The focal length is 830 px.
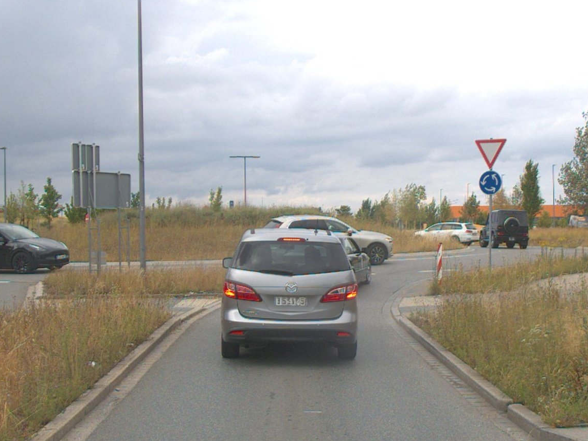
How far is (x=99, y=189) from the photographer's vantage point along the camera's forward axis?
70.7 ft

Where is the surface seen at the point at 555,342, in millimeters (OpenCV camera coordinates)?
(2629, 1169, 8316)

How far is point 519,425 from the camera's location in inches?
279

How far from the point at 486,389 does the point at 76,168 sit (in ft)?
48.8

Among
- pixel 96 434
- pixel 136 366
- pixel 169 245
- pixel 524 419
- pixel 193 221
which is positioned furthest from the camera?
pixel 193 221

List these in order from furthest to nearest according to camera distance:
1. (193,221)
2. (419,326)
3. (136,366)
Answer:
(193,221), (419,326), (136,366)

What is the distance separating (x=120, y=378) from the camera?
8697mm

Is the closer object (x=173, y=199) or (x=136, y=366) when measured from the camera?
(x=136, y=366)

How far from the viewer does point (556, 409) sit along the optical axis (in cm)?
659

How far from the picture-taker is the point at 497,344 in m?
9.35

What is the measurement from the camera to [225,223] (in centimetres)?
3665

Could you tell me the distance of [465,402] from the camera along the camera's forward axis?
809 cm

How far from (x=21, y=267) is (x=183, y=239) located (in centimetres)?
886

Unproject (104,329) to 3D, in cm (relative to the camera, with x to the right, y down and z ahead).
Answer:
(-215, 117, 940)

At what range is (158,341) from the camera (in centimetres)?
1146

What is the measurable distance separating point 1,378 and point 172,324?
20.9ft

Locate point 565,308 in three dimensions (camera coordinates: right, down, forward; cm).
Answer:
(316, 98, 964)

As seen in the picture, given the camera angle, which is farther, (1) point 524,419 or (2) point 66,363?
(2) point 66,363

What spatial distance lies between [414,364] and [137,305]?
436 centimetres

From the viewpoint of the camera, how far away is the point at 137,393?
8.29 meters

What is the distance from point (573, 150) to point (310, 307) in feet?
209

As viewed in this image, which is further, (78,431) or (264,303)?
(264,303)

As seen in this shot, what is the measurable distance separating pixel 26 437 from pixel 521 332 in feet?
17.5
